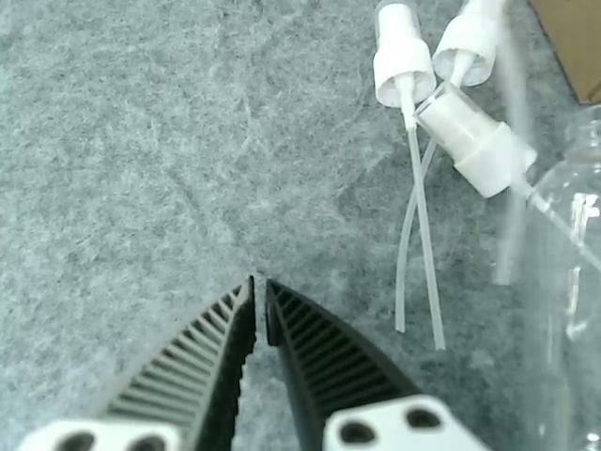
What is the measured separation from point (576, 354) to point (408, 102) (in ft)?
0.337

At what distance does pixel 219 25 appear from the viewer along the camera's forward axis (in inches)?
7.75

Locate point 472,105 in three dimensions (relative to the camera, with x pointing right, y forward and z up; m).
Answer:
(0.061, 0.151, 0.044)

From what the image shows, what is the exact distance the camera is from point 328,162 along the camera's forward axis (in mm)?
172

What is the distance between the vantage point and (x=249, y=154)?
0.179 meters

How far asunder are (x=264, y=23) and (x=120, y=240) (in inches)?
4.54

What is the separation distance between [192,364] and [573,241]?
132 mm

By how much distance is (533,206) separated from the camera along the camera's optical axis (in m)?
0.155

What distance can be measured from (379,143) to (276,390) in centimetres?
10.3

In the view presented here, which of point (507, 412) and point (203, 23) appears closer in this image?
point (507, 412)

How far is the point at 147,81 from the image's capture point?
0.644 ft

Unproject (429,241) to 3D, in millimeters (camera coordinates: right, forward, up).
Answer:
(48, 156, -5)

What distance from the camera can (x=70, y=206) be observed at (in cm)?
18.7

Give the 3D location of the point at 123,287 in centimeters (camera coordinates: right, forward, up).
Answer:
(-7.2, 17.4, -2.4)

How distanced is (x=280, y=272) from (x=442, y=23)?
4.98 inches

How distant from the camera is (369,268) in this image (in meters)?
0.159

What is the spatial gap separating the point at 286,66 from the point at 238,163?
0.049 metres

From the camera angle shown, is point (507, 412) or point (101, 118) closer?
point (507, 412)

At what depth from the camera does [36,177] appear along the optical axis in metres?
0.193

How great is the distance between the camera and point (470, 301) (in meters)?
0.150
